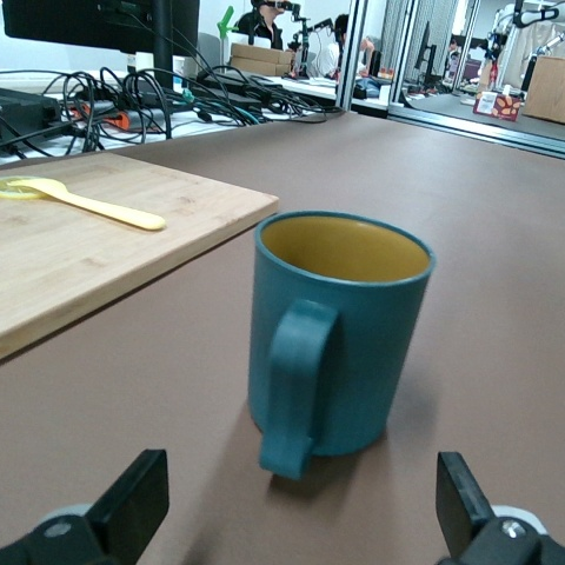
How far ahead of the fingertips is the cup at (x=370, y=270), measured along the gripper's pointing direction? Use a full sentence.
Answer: The approach-axis offset between the TCP and the cup at (x=370, y=270) is 9 cm.
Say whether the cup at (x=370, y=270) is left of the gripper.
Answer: no
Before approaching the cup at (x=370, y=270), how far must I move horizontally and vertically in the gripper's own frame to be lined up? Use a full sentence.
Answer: The gripper should go 3 cm to the right and 6 cm up.
